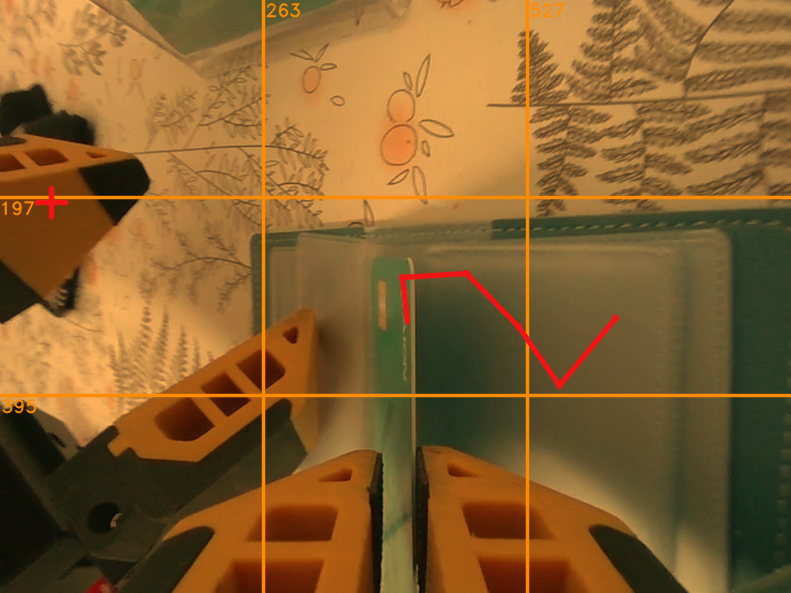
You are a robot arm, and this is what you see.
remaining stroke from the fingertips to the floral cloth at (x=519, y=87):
49mm
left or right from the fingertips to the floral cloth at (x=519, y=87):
right
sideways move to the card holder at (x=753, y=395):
60mm right
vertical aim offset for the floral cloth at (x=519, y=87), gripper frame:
66mm up
